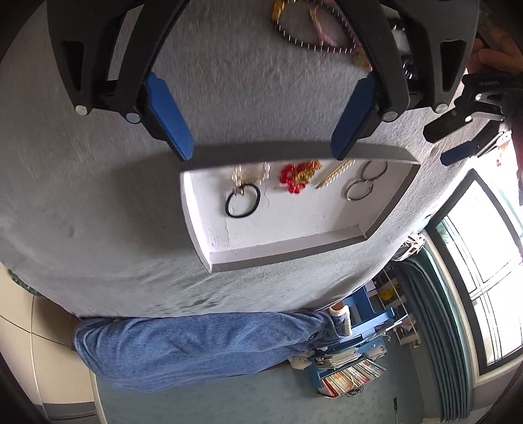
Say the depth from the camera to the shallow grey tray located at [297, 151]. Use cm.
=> The camera is 17.5 cm from the shallow grey tray located at [297, 151].
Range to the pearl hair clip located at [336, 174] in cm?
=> 23.6 cm or so.
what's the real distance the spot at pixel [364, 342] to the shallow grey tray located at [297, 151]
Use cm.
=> They're about 172.9 cm apart.
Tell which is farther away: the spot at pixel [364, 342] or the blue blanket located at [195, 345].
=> It would be the spot at pixel [364, 342].
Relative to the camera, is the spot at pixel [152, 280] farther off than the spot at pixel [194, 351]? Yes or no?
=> no
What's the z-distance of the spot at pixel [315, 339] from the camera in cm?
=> The depth is 94.5 cm.
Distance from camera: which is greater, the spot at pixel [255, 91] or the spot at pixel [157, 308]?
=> Probably the spot at pixel [157, 308].
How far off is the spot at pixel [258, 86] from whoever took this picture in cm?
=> It's roughly 14.1 cm from the lens.
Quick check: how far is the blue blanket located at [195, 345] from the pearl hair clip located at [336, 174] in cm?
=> Around 86.8 cm, point to point.
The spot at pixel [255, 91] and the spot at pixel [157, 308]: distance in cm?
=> 65.7 cm or so.
